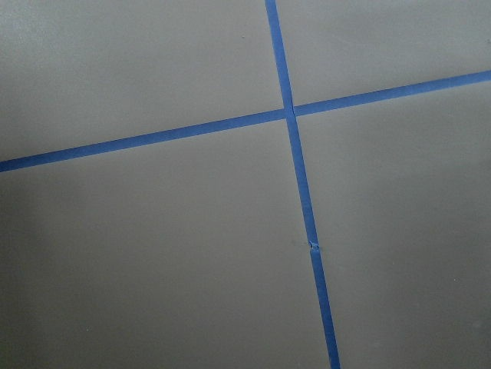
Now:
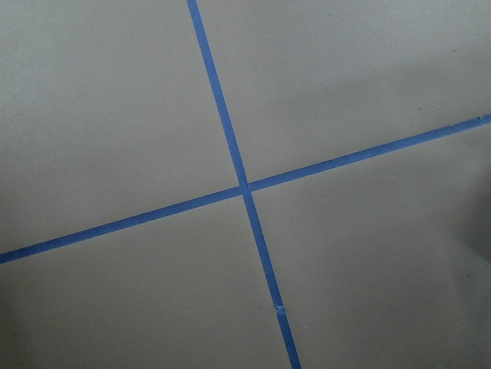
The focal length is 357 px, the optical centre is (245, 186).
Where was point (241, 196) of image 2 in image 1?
[284, 120]
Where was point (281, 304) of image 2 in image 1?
[316, 241]
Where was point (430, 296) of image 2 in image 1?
[476, 247]
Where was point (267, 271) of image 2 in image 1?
[304, 205]
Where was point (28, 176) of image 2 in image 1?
[51, 75]
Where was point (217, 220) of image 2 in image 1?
[256, 144]
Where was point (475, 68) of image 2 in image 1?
out of view
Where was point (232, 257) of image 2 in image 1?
[268, 186]
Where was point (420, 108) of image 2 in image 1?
[489, 42]
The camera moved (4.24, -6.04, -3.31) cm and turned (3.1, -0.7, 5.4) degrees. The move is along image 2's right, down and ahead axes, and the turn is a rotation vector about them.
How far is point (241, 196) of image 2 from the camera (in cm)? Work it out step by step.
Same point in image 1: (284, 120)
Lens distortion: small
With the camera's turn undone = (284, 120) rotated by (-3.1, 0.7, -5.4) degrees = (283, 136)
Parallax in y = 136 − 196 = -60 px
Pixels from centre = 136 − 186 = -50 px
Depth = (focal length × move down − pixels from centre × move ahead) / parallax = (357 × (-6.04) − (-50) × (-3.31)) / (-60) = (-2156.28 − 165.5) / (-60) = -2321.78 / (-60) = 38.7 cm
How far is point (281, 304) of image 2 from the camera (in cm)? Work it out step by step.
Same point in image 1: (316, 241)
Lens distortion: small
With the camera's turn undone = (316, 241) rotated by (-3.1, 0.7, -5.4) degrees = (327, 254)
Parallax in y = 254 − 304 = -50 px
Pixels from centre = 254 − 186 = 68 px
Depth = (focal length × move down − pixels from centre × move ahead) / parallax = (357 × (-6.04) − 68 × (-3.31)) / (-50) = (-2156.28 − (-225.08)) / (-50) = -1931.2 / (-50) = 38.6 cm
